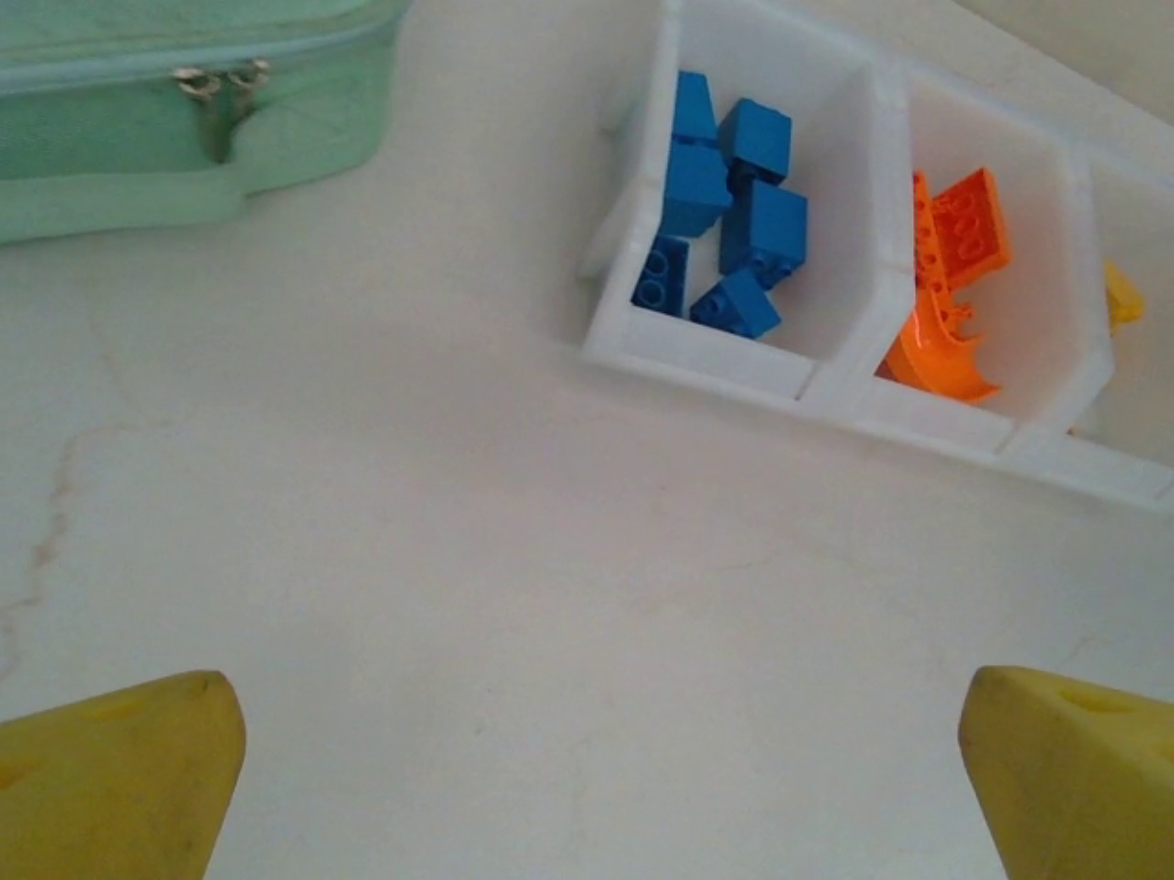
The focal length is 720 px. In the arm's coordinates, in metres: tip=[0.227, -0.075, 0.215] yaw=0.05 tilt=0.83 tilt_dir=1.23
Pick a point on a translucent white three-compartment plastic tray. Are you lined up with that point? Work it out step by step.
Translucent white three-compartment plastic tray: at (877, 114)
Going straight down, the gripper lands at: (399, 683)
Offset right in the picture ≈ 0.193 m
Offset up in the picture ≈ 0.252 m
Picture right, in the arm's axes = (cos(yaw), sin(yaw)) = (cos(0.05), sin(0.05)) = (0.999, 0.050)
Picture up, in the arm's axes = (-sin(yaw), cos(yaw)) = (-0.050, 0.999)
Move = offset right · picture right + offset up · picture up = 0.193 · (0.999, 0.050) + 0.252 · (-0.050, 0.999) = (0.180, 0.261) m
Target = tip + move = (0.227, -0.075) + (0.180, 0.261) = (0.407, 0.186) m
Distance to move = √(0.180² + 0.261²) = 0.317 m
Lined up (within 0.02 m)? 0.317 ≥ 0.02, so no
